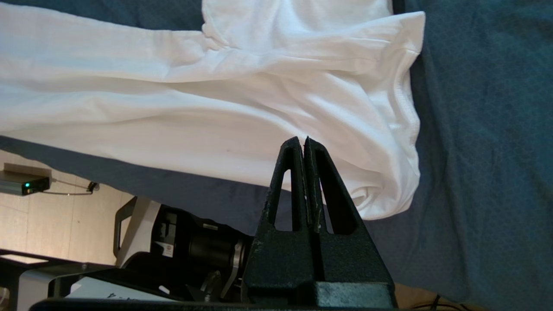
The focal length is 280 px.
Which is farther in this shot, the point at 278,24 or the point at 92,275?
the point at 92,275

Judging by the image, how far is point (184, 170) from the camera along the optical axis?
349mm

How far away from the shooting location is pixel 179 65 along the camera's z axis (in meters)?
0.335

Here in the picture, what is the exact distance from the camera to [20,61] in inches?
14.49

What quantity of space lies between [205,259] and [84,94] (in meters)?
0.694

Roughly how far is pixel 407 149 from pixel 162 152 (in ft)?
0.939

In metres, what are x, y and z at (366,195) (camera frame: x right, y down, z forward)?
(0.098, 0.043, 0.307)

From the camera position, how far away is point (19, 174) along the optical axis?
4.134 feet

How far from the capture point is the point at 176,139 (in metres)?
0.341

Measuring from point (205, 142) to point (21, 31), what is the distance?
302 millimetres

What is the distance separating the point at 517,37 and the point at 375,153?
21.3cm

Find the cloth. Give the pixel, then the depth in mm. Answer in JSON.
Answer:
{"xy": [242, 120], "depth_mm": 325}

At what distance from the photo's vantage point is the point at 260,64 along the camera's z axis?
0.311m

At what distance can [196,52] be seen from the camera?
329mm

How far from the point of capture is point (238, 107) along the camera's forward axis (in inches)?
12.61

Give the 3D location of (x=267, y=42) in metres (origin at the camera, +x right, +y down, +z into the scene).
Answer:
(-0.013, -0.132, 0.319)

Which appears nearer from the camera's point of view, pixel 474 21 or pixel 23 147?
pixel 474 21
